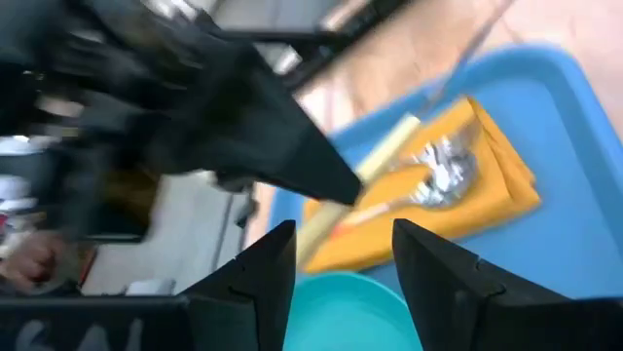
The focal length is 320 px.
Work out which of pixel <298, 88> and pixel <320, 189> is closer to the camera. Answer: pixel <320, 189>
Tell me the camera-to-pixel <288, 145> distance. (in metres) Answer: about 0.133 m
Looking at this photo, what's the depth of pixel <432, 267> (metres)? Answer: about 0.077 m
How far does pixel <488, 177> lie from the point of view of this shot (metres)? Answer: about 0.248 m
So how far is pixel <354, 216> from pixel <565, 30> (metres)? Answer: about 0.254 m
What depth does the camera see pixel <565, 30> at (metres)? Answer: about 0.275 m
